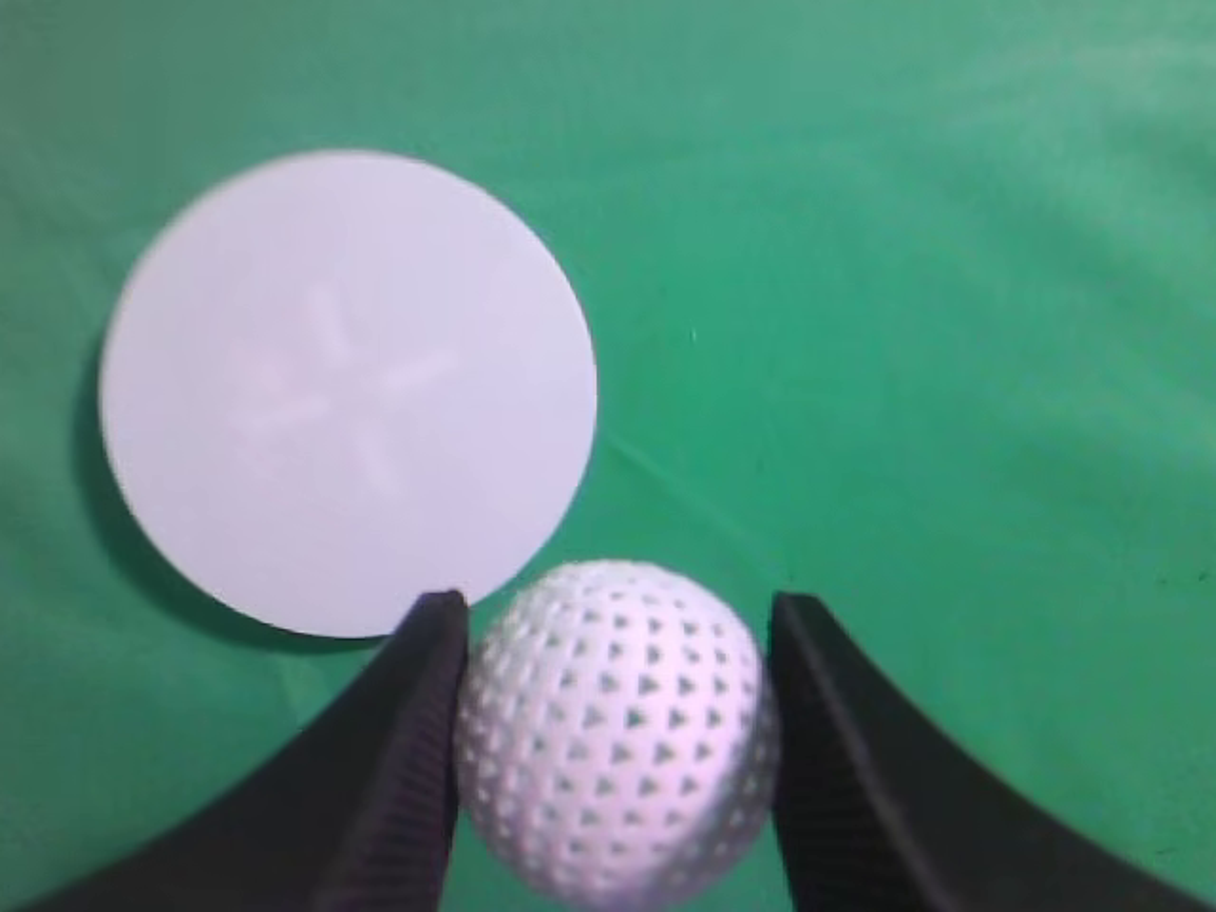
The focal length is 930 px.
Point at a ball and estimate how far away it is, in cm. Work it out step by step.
Position in the image: (618, 730)
Opposite edges: (460, 736), (774, 736)
Size in the image = 774 − 460 = 314 px
Physical size ≈ 3.4 cm
Depth = focal length × physical size ÷ size in the image = 930 × 3.4 ÷ 314 = 10.1 cm
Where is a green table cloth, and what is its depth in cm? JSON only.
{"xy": [912, 342], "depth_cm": 24.4}
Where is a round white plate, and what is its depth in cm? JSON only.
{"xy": [346, 390], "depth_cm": 25.3}
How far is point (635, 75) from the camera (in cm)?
25.4
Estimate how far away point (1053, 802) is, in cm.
23.9
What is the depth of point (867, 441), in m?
0.245
